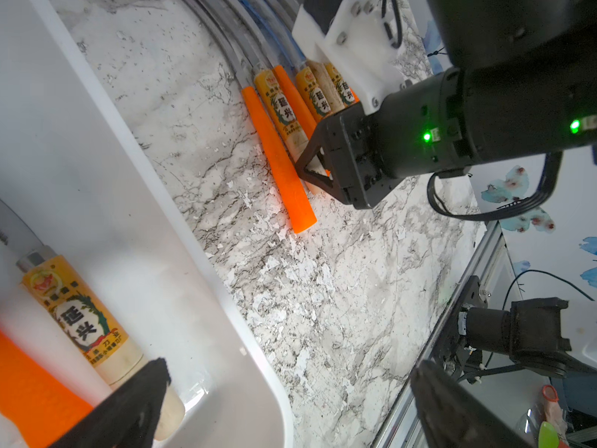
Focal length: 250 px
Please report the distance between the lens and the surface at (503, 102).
12.2 centimetres or so.
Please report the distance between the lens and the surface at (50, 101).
16.2 centimetres or so.
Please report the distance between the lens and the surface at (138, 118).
19.4 centimetres or so.
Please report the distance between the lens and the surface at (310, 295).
27.7 centimetres or so.
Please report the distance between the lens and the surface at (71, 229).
15.9 centimetres or so.
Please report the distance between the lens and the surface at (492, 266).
58.1 centimetres or so.
